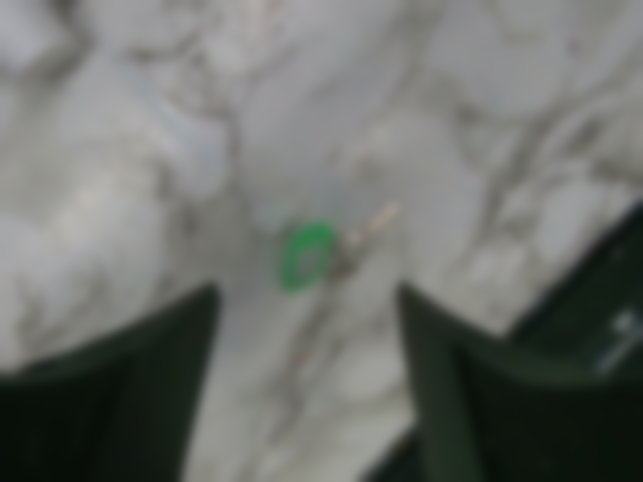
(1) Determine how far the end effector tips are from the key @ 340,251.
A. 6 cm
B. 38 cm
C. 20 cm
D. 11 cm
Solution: A
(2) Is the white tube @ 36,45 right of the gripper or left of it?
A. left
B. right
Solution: A
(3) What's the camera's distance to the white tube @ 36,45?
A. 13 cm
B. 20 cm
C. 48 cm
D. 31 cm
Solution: A
